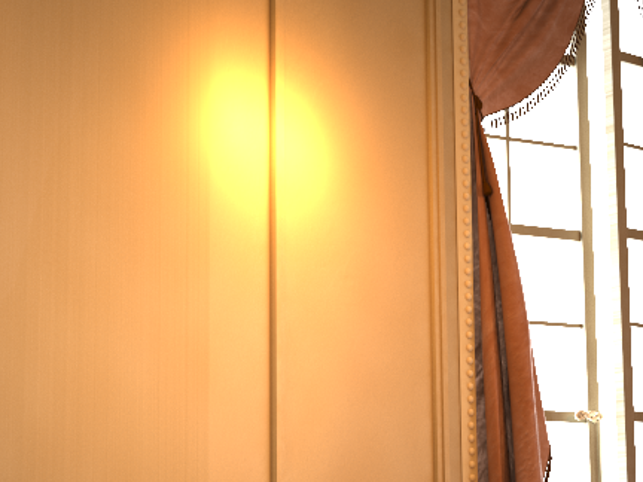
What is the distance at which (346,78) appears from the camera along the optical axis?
3822 mm

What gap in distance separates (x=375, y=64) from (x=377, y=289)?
0.67 m

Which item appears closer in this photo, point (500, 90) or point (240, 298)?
point (240, 298)

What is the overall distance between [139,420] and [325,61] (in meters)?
1.29

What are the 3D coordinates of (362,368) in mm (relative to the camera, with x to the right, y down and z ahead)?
(114, 355, 3676)

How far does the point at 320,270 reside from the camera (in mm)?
3616

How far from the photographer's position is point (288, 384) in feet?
11.3

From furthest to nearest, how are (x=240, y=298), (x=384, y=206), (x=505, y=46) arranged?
(x=505, y=46) > (x=384, y=206) > (x=240, y=298)

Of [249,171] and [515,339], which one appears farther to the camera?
[515,339]

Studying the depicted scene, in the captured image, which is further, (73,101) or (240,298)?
(240,298)

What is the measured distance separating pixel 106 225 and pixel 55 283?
242 millimetres

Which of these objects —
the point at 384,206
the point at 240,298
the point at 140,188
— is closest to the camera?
the point at 140,188

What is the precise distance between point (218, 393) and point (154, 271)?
0.36m

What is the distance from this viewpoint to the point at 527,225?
4486mm

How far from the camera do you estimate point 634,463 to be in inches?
171

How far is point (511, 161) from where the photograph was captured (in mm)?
4522

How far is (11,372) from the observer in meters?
2.57

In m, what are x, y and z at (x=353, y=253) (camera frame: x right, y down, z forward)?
(0.09, 0.04, 3.73)

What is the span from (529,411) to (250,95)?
4.06 feet

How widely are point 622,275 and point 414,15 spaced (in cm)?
114

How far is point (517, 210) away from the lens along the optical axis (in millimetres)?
4495

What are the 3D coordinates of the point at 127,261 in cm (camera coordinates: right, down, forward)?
(-44, 5, 299)

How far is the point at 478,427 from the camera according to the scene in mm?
4044
